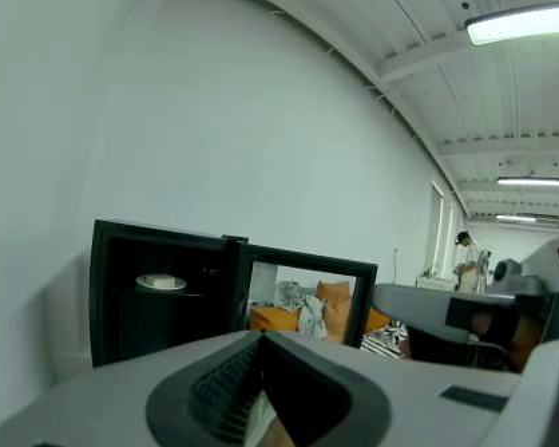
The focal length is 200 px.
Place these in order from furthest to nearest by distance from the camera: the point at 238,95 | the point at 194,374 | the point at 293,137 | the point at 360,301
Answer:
the point at 293,137, the point at 238,95, the point at 360,301, the point at 194,374

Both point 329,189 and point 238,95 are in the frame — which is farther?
point 329,189

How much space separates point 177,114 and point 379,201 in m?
1.756

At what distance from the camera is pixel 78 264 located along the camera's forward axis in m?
0.600

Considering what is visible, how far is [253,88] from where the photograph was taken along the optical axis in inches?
41.35

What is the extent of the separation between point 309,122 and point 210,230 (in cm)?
96.2

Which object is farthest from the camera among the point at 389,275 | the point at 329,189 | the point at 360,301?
the point at 389,275

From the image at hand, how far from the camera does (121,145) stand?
2.277 ft

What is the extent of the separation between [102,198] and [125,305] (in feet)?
1.484

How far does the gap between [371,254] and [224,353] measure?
1.940 metres

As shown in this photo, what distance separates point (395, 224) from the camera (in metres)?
2.035

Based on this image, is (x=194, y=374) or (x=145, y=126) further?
(x=145, y=126)

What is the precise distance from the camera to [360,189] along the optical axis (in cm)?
163.6

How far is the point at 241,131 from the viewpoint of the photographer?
102.6 centimetres

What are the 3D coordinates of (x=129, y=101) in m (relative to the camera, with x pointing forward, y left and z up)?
(0.691, 0.659, 0.561)

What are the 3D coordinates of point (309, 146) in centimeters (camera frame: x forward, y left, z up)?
(129.9, -20.2, 51.1)

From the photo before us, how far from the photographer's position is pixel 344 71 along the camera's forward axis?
4.953 feet

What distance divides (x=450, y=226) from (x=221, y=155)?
475.1 cm

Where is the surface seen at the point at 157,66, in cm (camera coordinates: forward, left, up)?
(74.3, 57.6, 77.7)

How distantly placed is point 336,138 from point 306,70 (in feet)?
1.791

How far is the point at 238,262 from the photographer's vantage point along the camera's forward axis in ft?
1.571

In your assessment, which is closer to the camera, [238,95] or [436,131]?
[238,95]

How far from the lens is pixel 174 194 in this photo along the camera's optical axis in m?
0.851
